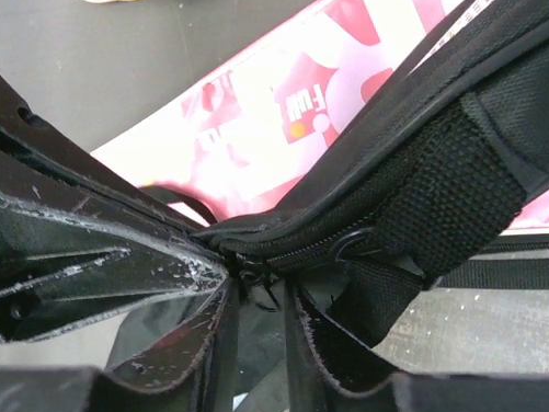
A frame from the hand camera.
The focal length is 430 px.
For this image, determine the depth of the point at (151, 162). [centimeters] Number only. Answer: 39.0
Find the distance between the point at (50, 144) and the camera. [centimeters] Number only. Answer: 13.0
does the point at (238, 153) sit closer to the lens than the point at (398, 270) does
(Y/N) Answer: N
